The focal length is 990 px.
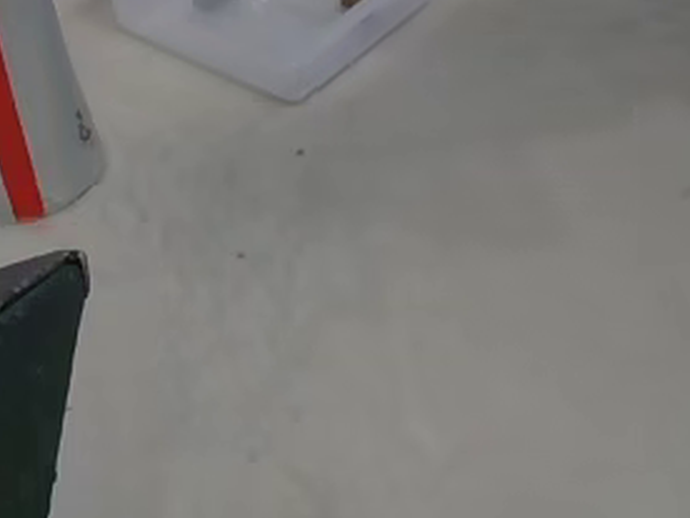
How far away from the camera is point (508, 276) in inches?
10.97

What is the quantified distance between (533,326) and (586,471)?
45 millimetres

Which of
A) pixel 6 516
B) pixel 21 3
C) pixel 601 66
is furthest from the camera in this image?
pixel 601 66

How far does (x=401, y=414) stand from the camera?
24.7 cm

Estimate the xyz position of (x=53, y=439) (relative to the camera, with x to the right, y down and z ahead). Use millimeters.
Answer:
(-27, 17, 90)

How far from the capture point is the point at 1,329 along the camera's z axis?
77mm

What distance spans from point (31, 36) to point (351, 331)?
118 mm

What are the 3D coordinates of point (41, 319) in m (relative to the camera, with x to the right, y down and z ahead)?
(-0.027, 0.005, 0.086)

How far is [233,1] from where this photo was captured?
377 mm

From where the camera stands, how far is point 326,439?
243mm

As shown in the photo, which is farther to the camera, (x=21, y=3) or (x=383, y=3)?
(x=383, y=3)

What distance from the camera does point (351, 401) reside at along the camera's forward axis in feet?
0.821

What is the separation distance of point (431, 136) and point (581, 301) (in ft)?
0.264

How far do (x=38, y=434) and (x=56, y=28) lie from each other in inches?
8.25

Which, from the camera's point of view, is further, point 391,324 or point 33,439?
point 391,324

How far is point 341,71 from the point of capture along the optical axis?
1.142 feet

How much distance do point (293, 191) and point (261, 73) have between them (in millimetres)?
62

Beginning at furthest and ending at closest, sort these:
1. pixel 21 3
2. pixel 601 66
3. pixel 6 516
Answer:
1. pixel 601 66
2. pixel 21 3
3. pixel 6 516

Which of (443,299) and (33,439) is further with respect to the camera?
(443,299)

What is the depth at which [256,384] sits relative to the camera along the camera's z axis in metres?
0.254

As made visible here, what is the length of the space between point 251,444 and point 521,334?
0.254 feet

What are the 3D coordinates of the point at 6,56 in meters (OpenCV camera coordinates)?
(-0.091, -0.054, 0.260)

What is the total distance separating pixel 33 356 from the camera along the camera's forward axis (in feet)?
0.279
